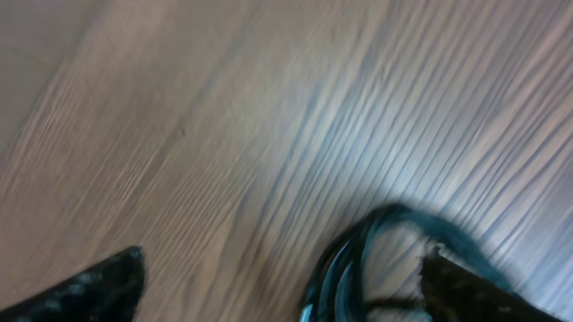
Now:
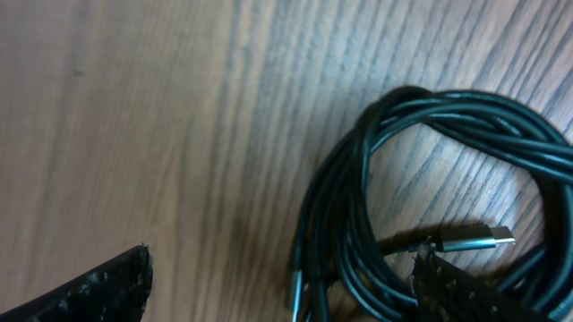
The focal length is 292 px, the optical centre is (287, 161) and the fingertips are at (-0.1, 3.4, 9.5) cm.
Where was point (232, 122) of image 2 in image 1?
[282, 192]
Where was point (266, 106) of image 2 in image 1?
[308, 188]
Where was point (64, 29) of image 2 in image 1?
[185, 102]
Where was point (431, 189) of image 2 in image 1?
[406, 272]
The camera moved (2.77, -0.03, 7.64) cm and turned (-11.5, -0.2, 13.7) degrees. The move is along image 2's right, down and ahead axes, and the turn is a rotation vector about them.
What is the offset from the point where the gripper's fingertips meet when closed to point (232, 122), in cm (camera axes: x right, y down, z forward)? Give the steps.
In image 1: (282, 192)
Lens distortion: small
Without the rotation = (282, 192) rotated by (11.5, 0.2, -13.7) degrees = (284, 134)
Disparity in x = 284 - 232 = 52 px
Pixels from centre = 284 - 287 = -3 px
Depth = (focal length * move right - pixels from centre * move ahead) / disparity = (292 * 2.77 - (-3) * 7.64) / 52 = (808.84 - (-22.92)) / 52 = 831.76 / 52 = 16.0 cm
Right of the camera = (x - centre x) * depth / focal length = (232 - 287) * 16.0 / 292 = -3.0 cm
Down from the camera = (y - centre y) * depth / focal length = (122 - 161) * 16.0 / 292 = -2.1 cm
Offset = (right, down, depth) - fingertips = (-3.0, -2.1, 16.0) - (-0.1, 3.4, 9.5) = (-2.9, -5.5, 6.5) cm
Between the fingers? no
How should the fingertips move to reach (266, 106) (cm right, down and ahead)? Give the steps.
In image 1: (308, 188)
Lens distortion: small
Without the rotation = (308, 188) rotated by (11.5, 0.2, -13.7) degrees = (308, 124)
Disparity in x = 308 - 266 = 42 px
Pixels from centre = 308 - 287 = 21 px
Depth = (focal length * move right - pixels from centre * move ahead) / disparity = (292 * 2.77 - 21 * 7.64) / 42 = (808.84 - 160.44) / 42 = 648.4 / 42 = 15.4 cm
Right of the camera = (x - centre x) * depth / focal length = (266 - 287) * 15.4 / 292 = -1.1 cm
Down from the camera = (y - centre y) * depth / focal length = (106 - 161) * 15.4 / 292 = -2.9 cm
Offset = (right, down, depth) - fingertips = (-1.1, -2.9, 15.4) - (-0.1, 3.4, 9.5) = (-1.0, -6.3, 5.9) cm
Between the fingers? no
